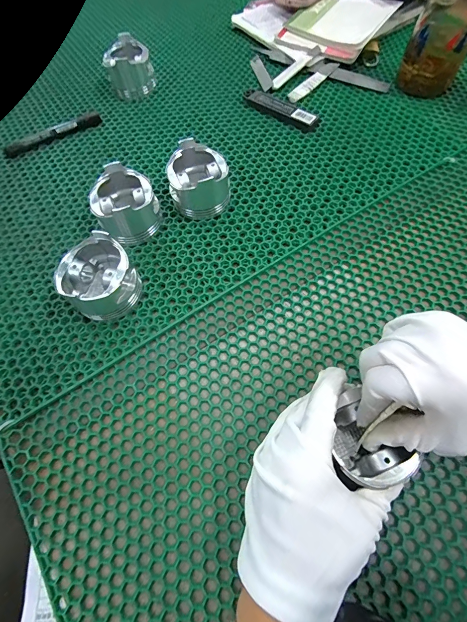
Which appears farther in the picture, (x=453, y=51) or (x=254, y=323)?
(x=453, y=51)

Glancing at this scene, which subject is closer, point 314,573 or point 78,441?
point 314,573

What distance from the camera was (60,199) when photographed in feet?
1.345

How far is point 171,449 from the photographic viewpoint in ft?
0.904

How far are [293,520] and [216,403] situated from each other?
121mm

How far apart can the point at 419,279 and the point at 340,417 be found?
19.0cm

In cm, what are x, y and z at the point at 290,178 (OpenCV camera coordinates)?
(7.4, -17.2, 40.5)

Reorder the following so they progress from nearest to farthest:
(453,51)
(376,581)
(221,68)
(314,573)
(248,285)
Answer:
1. (314,573)
2. (376,581)
3. (248,285)
4. (453,51)
5. (221,68)

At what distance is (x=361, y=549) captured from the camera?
19.3 centimetres

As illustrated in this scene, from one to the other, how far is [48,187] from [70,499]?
0.380 meters

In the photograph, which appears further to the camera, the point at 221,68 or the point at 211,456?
the point at 221,68

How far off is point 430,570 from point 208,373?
228 millimetres

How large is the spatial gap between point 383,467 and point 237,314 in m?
0.183

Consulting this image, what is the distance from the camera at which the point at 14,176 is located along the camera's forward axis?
1.426ft

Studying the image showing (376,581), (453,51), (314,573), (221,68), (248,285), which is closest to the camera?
(314,573)

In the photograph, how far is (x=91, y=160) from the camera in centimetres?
43.9

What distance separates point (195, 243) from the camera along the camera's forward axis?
0.367 m

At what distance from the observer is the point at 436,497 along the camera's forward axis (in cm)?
25.1

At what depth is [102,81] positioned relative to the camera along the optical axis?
0.521m

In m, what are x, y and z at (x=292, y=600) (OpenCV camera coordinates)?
(0.034, 0.164, 0.177)

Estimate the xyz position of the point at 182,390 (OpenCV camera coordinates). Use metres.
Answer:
(-0.048, 0.076, 0.298)

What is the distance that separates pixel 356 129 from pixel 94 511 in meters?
0.542

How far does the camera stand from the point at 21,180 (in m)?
0.430
